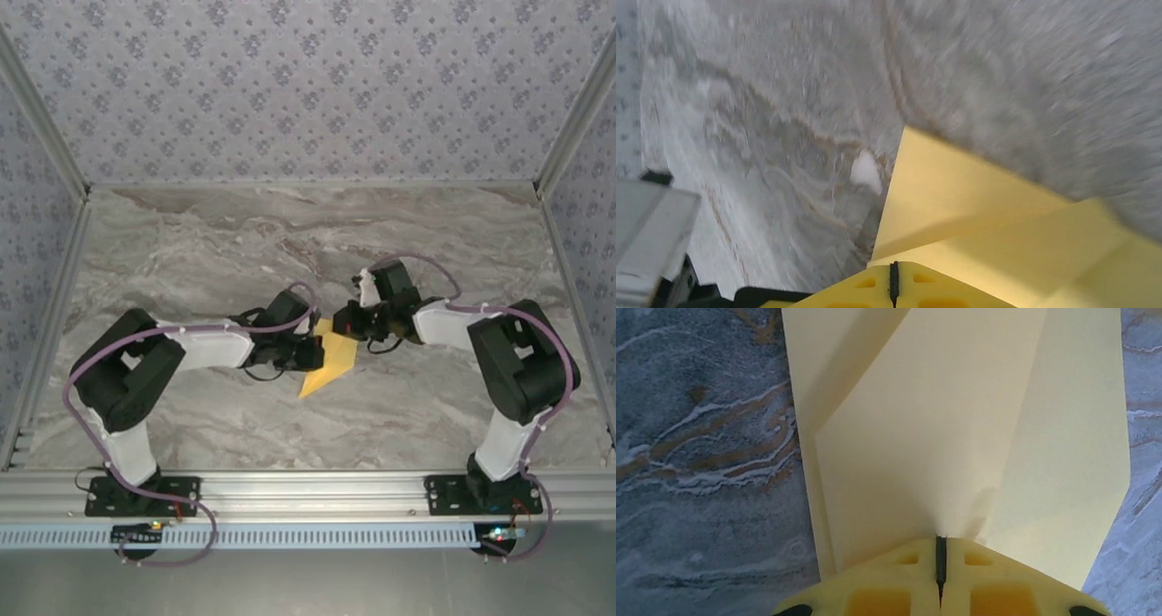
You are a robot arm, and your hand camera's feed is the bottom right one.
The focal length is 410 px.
Looking at the wrist feed, should the fingers be moved up or down to point at the paper at (949, 399)?
To point straight at the paper at (949, 399), the robot's hand shifts in its camera picture up.
fingertips to the paper at (949, 399), forward component along the gripper's pointing direction only?
Projected onto the approach axis, the distance from the fingertips to the paper at (949, 399) comes to 0.6 inches.
